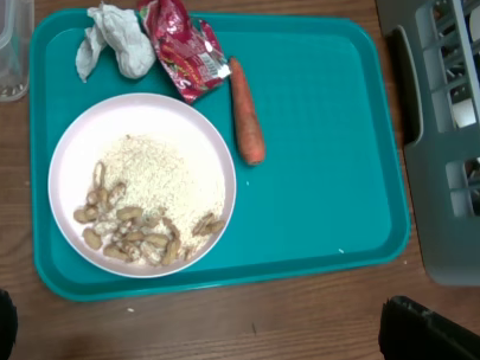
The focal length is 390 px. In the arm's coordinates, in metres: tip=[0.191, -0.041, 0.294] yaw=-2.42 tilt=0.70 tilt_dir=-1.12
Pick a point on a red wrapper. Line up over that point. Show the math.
Red wrapper: pixel (186, 44)
Going straight down, the gripper lands at: (131, 269)
Gap right in the image ~ 0.050 m
Gap up in the image ~ 0.244 m
Image right, in the arm's axes = (cos(yaw), sin(yaw)) = (cos(-2.42), sin(-2.42)) = (-0.751, -0.661)
Image up, in the arm's axes = (-sin(yaw), cos(yaw)) = (0.661, -0.751)
Move = gap right * image right + gap up * image up = 0.050 * (-0.751, -0.661) + 0.244 * (0.661, -0.751) = (0.124, -0.216) m
New position = tip + move = (0.191, -0.041) + (0.124, -0.216) = (0.315, -0.257) m
Length of the move = sqrt(0.124**2 + (-0.216)**2) = 0.249 m
Lined up before moving (within 0.02 m)? 0.249 >= 0.02, so no
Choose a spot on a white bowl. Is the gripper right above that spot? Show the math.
White bowl: pixel (133, 114)
Going straight down, the gripper lands at: (131, 269)
Gap right in the image ~ -0.006 m
Gap up in the image ~ 0.158 m
Image right, in the arm's axes = (cos(yaw), sin(yaw)) = (cos(-2.42), sin(-2.42)) = (-0.751, -0.661)
Image up, in the arm's axes = (-sin(yaw), cos(yaw)) = (0.661, -0.751)
Move = gap right * image right + gap up * image up = -0.006 * (-0.751, -0.661) + 0.158 * (0.661, -0.751) = (0.109, -0.115) m
New position = tip + move = (0.191, -0.041) + (0.109, -0.115) = (0.300, -0.156) m
Length of the move = sqrt(0.109**2 + (-0.115)**2) = 0.158 m
Lined up (within 0.02 m)? 0.158 >= 0.02, so no
